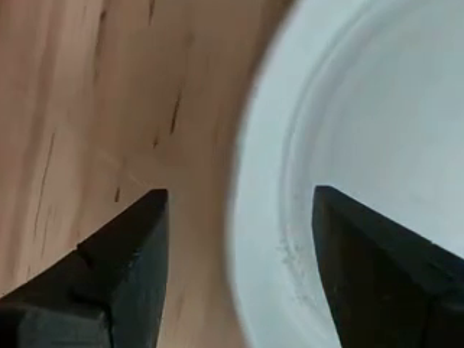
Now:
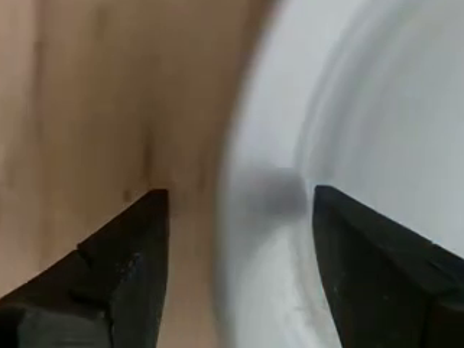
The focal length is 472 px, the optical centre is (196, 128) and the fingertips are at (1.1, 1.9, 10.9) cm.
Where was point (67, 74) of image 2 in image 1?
[121, 43]
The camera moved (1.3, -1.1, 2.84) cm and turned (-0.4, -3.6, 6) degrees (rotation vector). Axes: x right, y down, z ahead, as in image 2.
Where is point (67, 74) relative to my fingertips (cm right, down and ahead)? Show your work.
In image 1: (121, 43)
Lens distortion: small
With the camera's turn undone = (121, 43) rotated by (0.4, 3.6, -6) degrees = (142, 47)
Shift in x = 142 − 67 = 75 px
Pixels from centre = 142 − 196 = -54 px
Depth = (focal length × move right − pixels from centre × move ahead) / shift = (472 × 1.3 − (-54) × 2.84) / 75 = (613.6 − (-153.36)) / 75 = 766.96 / 75 = 10.2 cm
Right of the camera = (x − centre x) × depth / focal length = (67 − 196) × 10.2 / 472 = -2.8 cm
Down from the camera = (y − centre y) × depth / focal length = (74 − 128) × 10.2 / 472 = -1.2 cm
From the fingertips = (right, down, depth) − fingertips = (-2.8, -1.2, 10.2) − (1.1, 1.9, 10.9) = (-3.9, -3.1, -0.7) cm
Would closing now pinch that exact spot? no
